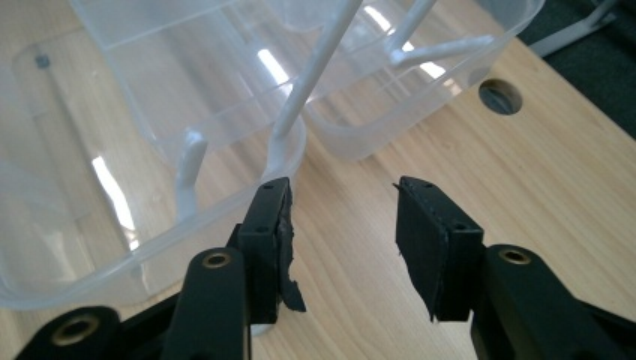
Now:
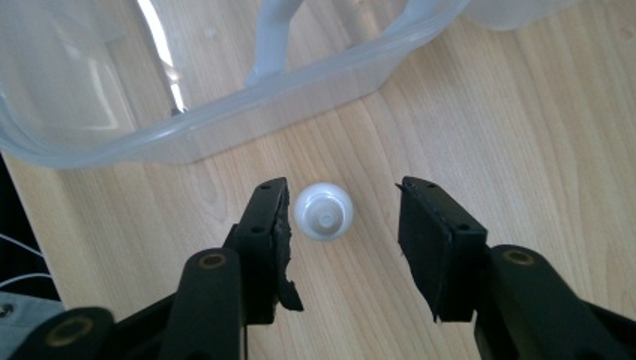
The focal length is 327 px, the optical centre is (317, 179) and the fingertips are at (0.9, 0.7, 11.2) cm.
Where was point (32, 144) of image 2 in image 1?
[8, 293]
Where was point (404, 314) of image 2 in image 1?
out of view
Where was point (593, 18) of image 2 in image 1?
[421, 141]
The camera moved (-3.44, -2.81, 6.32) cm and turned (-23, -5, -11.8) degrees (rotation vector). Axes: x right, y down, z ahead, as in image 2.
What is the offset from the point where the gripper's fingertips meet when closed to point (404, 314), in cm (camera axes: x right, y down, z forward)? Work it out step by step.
Same point in image 1: out of view, so can't triangulate
Estimated depth ≈ 21.7 cm
Right of the camera = (x - centre x) · depth / focal length = (404 - 317) · 21.7 / 327 = 5.8 cm
Down from the camera = (y - centre y) · depth / focal length = (314 - 179) · 21.7 / 327 = 9.0 cm
From the fingertips = (right, down, depth) - fingertips = (5.8, 9.0, 21.7) - (0.9, 0.7, 11.2) = (4.9, 8.3, 10.5) cm
Is that point where the fingertips would close? no
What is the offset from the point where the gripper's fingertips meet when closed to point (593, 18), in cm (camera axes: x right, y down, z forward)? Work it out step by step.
Same point in image 1: (421, 141)
Lens distortion: small
Corrected for the turn = (421, 141) rotated by (23, 5, 11.8) degrees = (491, 21)
Disparity in x = 491 - 593 = -102 px
Pixels from centre = 491 - 317 = 174 px
Depth = (focal length · move right - pixels from centre · move ahead) / disparity = (327 · (-3.44) - 174 · 6.32) / (-102) = (-1124.88 - 1099.68) / (-102) = -2224.56 / (-102) = 21.8 cm
Right of the camera = (x - centre x) · depth / focal length = (593 - 317) · 21.8 / 327 = 18.4 cm
Down from the camera = (y - centre y) · depth / focal length = (18 - 179) · 21.8 / 327 = -10.7 cm
From the fingertips = (right, down, depth) - fingertips = (18.4, -10.7, 21.8) - (0.9, 0.7, 11.2) = (17.5, -11.4, 10.6) cm
Is that point where the fingertips would close? no
